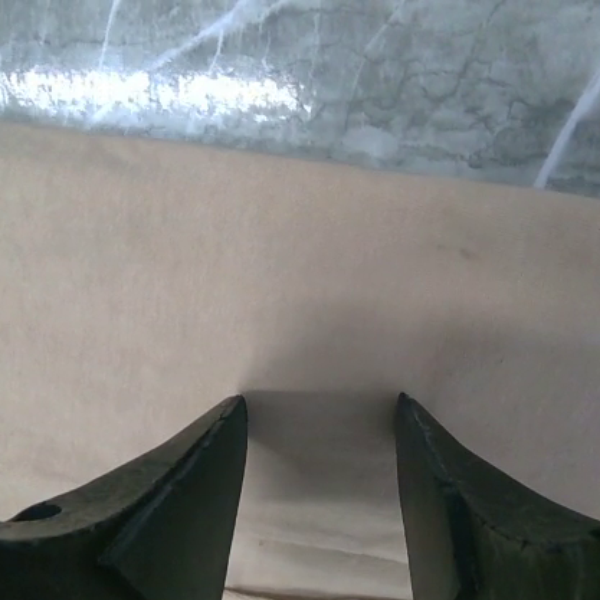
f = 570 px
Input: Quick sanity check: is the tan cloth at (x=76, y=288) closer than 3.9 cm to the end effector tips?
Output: no
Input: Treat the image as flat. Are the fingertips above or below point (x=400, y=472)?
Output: above
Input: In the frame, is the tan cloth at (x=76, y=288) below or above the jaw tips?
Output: above
